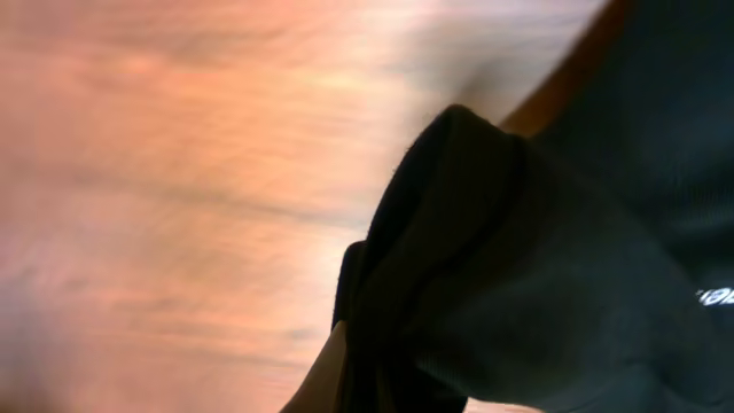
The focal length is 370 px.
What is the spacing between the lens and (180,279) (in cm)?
25.5

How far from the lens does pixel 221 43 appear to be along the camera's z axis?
0.612 feet

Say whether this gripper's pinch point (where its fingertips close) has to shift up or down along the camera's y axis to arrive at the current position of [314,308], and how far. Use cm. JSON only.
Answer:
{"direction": "down", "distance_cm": 3.1}

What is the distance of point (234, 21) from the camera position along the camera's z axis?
0.594 feet

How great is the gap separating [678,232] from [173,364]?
337mm

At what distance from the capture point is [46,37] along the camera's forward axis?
0.208 meters

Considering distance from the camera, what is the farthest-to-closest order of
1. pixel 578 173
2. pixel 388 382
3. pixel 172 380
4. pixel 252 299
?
1. pixel 172 380
2. pixel 252 299
3. pixel 578 173
4. pixel 388 382

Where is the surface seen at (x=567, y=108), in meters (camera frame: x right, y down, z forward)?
(0.089, -0.042, 0.161)

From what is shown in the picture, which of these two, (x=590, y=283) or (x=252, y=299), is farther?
(x=252, y=299)

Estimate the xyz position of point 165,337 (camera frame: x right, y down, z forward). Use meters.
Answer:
(-0.151, 0.101, 0.282)

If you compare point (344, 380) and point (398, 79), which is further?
point (398, 79)

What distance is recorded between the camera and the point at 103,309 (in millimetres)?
287

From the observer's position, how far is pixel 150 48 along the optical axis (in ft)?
0.645

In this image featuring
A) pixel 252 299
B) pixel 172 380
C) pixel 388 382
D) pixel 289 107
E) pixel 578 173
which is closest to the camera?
pixel 388 382

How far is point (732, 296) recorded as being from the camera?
16.7 centimetres

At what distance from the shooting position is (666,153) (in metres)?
0.154

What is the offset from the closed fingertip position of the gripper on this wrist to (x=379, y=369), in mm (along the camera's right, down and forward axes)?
(3, -5, -28)

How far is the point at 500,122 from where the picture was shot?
170 mm

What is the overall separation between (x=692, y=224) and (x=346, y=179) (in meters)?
0.159

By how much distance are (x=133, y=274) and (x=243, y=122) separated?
15.2cm

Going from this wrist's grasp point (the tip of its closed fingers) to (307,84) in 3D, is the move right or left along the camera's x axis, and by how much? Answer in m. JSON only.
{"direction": "left", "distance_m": 0.027}

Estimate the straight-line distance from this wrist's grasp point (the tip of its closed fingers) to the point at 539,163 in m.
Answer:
0.119

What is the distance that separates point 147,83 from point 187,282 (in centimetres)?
13.1

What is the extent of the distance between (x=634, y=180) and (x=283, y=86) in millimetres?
169

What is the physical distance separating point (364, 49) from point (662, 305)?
185 millimetres

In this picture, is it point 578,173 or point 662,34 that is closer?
point 662,34

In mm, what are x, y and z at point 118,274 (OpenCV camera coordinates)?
(-178, 51, 268)
